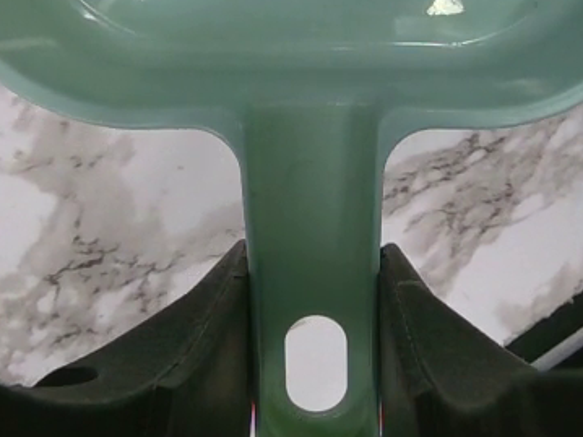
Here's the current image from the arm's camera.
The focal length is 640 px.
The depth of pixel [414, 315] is 0.099m.
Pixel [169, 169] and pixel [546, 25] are 0.140m apart.
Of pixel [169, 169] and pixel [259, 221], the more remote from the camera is pixel [169, 169].
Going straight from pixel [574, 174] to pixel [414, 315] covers 0.136m.
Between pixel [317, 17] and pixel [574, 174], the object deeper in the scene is pixel [574, 174].
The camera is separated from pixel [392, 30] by 0.127m.
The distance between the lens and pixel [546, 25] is 0.121m.
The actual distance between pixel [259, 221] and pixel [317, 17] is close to 0.044m.
